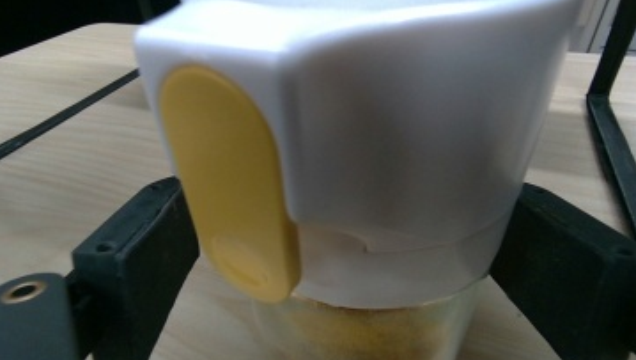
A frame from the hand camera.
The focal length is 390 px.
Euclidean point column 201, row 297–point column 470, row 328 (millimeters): 137
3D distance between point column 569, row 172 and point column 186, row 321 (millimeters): 275
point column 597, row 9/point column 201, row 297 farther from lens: point column 597, row 9
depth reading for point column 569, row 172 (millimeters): 284
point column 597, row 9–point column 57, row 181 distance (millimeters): 1456
